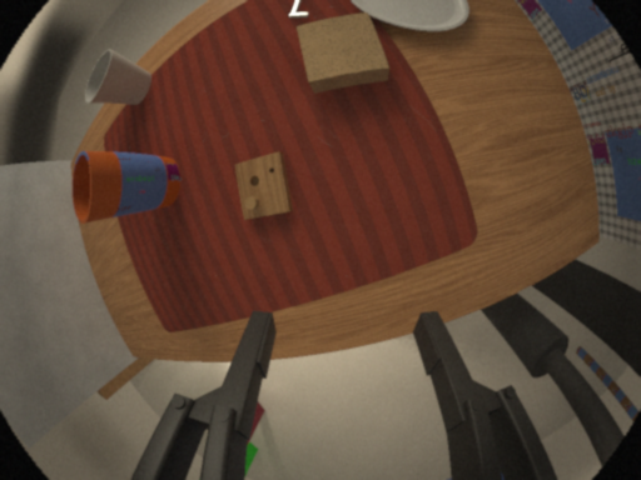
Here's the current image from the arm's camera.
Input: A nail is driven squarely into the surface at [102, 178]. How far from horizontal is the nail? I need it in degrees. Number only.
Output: 0
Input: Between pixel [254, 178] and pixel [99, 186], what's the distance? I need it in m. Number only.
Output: 0.169
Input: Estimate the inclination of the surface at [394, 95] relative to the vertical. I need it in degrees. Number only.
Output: 90
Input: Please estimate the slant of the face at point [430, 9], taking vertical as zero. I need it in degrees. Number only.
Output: 90
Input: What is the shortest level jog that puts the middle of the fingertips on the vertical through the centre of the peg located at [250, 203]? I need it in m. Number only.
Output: 0.118
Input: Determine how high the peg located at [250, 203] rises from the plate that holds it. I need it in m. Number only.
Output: 0.009
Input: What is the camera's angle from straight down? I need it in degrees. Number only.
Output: 16
